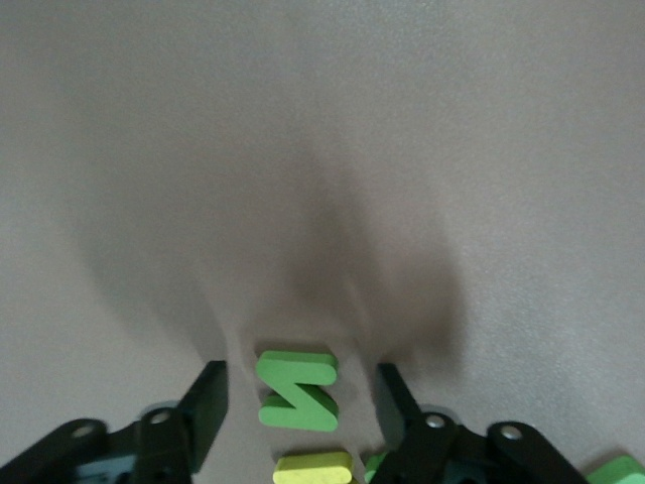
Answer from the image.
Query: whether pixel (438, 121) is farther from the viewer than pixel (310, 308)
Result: No
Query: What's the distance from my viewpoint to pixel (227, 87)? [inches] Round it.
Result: The camera is 5 inches from pixel (227, 87).
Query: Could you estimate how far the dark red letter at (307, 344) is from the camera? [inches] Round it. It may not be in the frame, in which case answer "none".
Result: none
